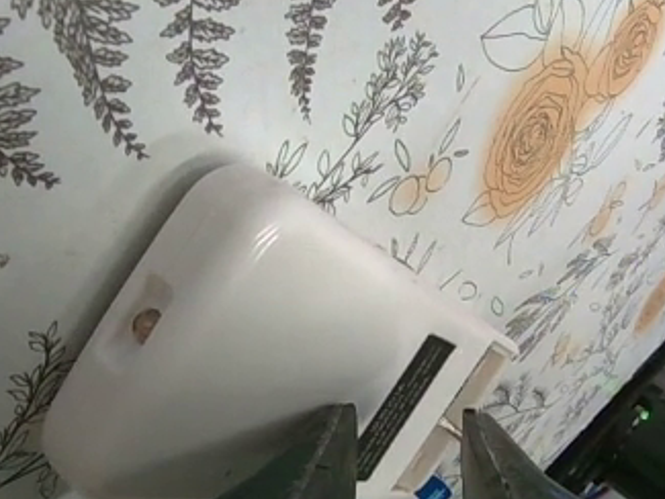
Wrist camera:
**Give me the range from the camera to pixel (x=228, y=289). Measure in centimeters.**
roughly 10.9 cm

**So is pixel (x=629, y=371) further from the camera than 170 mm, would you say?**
yes

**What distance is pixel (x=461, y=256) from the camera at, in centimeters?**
roughly 19.7 cm

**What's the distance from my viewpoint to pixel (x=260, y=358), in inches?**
roughly 4.8 in

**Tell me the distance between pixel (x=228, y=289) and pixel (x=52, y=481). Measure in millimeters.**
roughly 50 mm

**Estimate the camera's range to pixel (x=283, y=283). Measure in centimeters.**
roughly 11.6 cm

